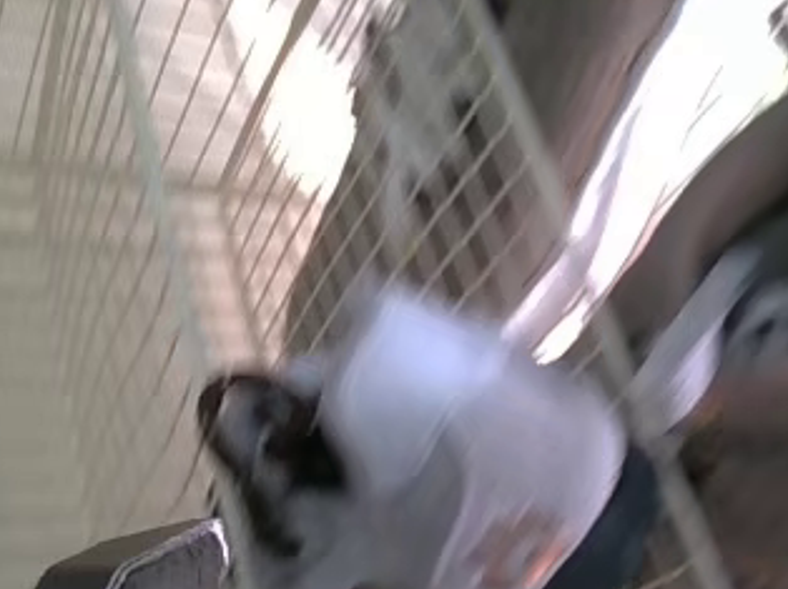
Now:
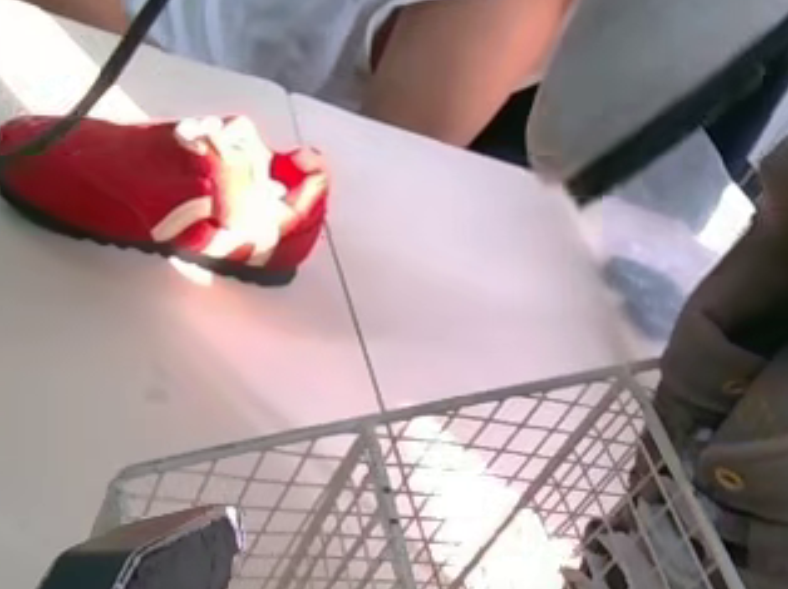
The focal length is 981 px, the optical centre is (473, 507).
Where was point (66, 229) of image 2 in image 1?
out of view
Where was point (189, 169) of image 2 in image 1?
out of view
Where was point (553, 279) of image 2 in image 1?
out of view
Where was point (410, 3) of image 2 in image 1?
out of view
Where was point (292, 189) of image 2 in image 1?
out of view
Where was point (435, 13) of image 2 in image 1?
out of view
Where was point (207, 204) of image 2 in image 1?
out of view
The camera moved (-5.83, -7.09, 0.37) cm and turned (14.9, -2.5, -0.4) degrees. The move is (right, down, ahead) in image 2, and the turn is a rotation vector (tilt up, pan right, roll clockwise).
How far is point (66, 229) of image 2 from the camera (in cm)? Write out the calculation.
Same point in image 1: out of view, so can't triangulate
Depth by eye ≈ 47.4 cm
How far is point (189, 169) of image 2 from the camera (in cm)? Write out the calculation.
Same point in image 1: out of view, so can't triangulate
Depth by eye ≈ 47.4 cm
